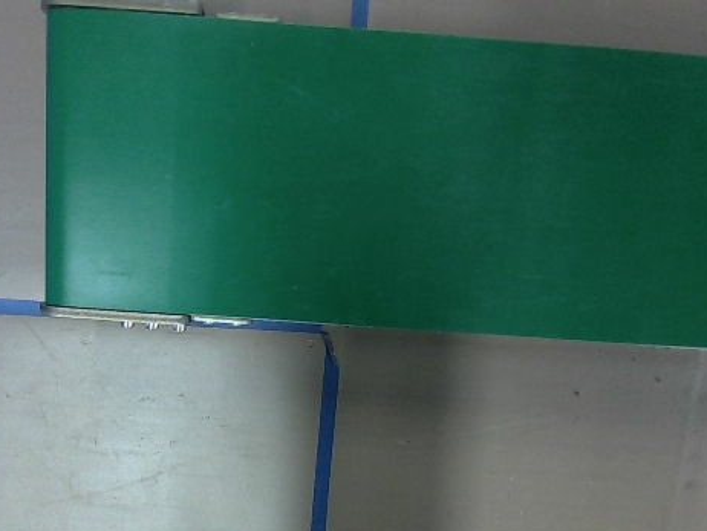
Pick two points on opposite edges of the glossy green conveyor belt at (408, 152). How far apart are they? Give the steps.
Real size ≈ 14.9 cm
Endpoints: (397, 326), (416, 36)
Size in the image = √((416 − 397)² + (326 − 36)²) = 291 px
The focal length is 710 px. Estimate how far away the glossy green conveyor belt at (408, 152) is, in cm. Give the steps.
Distance = focal length × real size ÷ size in the image = 710 × 14.9 ÷ 291 = 36.4 cm
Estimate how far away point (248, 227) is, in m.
0.378
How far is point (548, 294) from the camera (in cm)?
38.5
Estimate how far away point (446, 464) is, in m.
0.473
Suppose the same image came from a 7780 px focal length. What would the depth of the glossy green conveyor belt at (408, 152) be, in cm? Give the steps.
Distance = focal length × real size ÷ size in the image = 7780 × 14.9 ÷ 291 = 398.4 cm
